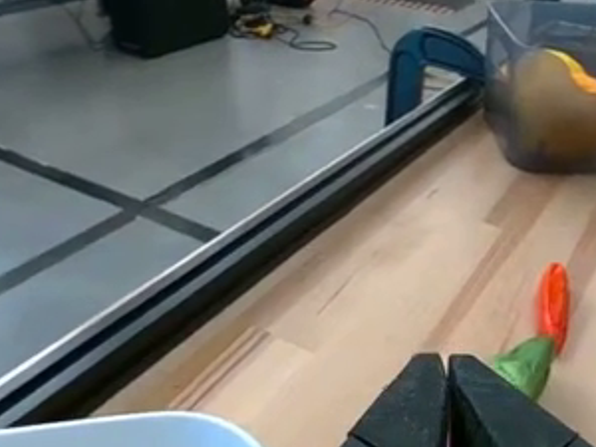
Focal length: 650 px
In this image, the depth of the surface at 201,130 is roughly 2.75 metres.
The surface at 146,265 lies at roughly 1.89 metres from the camera.
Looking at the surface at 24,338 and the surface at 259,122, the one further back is the surface at 259,122.
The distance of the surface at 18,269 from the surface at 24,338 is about 0.32 metres.
